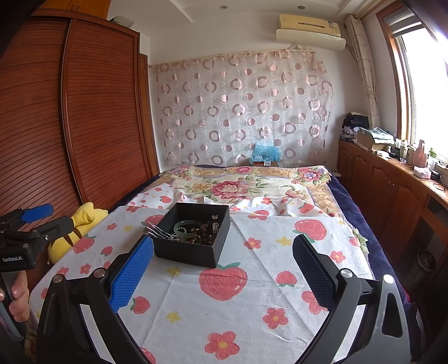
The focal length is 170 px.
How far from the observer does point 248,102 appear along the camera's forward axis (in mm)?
1869

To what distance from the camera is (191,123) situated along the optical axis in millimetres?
2099

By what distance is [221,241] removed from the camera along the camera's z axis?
1.021 feet

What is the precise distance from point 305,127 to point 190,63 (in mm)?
1666

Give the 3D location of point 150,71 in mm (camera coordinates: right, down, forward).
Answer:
(-1025, -1658, 1860)

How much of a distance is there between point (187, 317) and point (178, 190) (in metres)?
1.035

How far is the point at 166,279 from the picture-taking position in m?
0.260

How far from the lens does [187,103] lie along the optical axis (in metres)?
1.993

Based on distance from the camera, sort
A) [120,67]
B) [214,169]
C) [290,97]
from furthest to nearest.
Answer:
[290,97], [214,169], [120,67]

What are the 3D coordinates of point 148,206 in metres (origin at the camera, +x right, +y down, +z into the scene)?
(-0.437, 0.103, 0.940)

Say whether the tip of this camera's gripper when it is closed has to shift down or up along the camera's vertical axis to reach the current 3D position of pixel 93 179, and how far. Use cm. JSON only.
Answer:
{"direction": "up", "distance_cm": 9.3}

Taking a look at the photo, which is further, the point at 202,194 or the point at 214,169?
the point at 214,169

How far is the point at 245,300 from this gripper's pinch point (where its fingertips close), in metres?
0.159

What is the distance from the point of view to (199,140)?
217.7cm

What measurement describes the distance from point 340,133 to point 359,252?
208.6cm

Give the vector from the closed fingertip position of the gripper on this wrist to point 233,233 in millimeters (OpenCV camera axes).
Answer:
(22, 60, 237)

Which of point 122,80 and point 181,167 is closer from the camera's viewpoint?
point 122,80

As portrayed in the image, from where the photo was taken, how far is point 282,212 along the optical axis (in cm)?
84.5

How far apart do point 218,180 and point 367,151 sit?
1427 mm

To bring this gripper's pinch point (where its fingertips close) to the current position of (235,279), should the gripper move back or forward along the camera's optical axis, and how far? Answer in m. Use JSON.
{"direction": "forward", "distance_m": 0.125}

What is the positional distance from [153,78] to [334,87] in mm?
2389

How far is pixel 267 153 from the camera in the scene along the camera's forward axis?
202.1 cm

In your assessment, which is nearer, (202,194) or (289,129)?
(202,194)

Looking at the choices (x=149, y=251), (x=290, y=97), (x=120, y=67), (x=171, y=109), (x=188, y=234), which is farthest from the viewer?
(x=171, y=109)

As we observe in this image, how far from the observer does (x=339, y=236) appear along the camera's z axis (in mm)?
306

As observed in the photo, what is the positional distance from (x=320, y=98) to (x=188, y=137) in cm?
176.3

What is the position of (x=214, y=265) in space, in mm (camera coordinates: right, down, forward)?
(-15, 130, 276)
